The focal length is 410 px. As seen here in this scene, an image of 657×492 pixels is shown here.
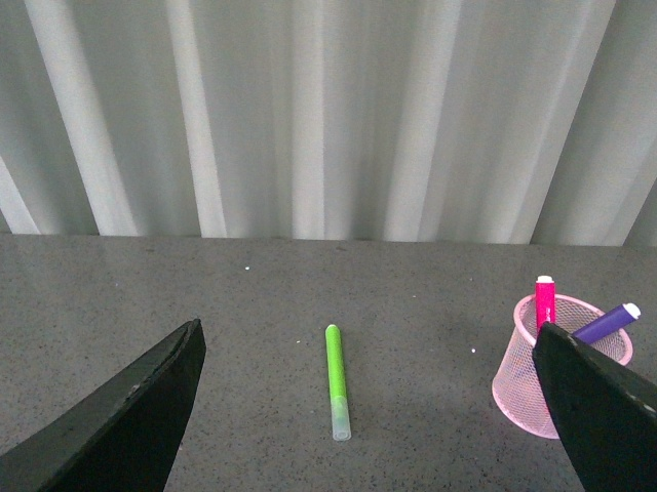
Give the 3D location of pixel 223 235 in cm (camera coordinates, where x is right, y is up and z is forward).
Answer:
(-16.4, 2.6, 64.1)

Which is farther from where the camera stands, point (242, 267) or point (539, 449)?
point (242, 267)

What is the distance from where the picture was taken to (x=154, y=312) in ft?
1.602

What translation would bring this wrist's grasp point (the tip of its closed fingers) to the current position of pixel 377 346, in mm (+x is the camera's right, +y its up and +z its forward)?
(46, -85, 354)

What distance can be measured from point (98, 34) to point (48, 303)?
335mm

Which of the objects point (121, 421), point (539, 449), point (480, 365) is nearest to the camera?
point (121, 421)

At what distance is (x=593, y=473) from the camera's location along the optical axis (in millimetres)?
81

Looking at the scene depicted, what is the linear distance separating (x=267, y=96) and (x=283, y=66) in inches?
1.97

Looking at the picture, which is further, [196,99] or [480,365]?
[196,99]

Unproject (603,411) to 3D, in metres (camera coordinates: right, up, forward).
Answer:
(0.052, -0.031, 0.077)

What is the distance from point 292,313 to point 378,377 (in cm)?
13.6

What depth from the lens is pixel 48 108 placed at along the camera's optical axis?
1.851 ft

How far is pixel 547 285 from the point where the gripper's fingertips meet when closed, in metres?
0.273

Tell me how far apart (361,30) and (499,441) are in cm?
48.1

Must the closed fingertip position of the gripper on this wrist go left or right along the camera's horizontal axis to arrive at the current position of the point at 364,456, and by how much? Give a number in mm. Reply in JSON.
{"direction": "right", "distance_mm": 22}

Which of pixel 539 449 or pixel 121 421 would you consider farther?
pixel 539 449

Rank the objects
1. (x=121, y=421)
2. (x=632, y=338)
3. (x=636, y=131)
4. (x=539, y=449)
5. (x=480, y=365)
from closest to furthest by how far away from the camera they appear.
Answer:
(x=121, y=421) < (x=539, y=449) < (x=480, y=365) < (x=632, y=338) < (x=636, y=131)

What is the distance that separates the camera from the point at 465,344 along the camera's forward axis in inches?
18.34

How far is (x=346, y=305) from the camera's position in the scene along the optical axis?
515 millimetres

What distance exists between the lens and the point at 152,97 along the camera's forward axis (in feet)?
1.868

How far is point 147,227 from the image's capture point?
25.54 inches

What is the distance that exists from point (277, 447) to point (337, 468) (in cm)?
5.4

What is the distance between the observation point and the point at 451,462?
0.344 m

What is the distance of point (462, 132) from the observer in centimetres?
58.4

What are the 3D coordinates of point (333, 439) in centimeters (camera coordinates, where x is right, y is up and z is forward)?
(0.4, -16.4, 35.7)

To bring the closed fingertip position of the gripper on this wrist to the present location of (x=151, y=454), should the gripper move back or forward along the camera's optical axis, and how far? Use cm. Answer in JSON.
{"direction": "back", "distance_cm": 2.5}

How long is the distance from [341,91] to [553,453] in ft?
1.509
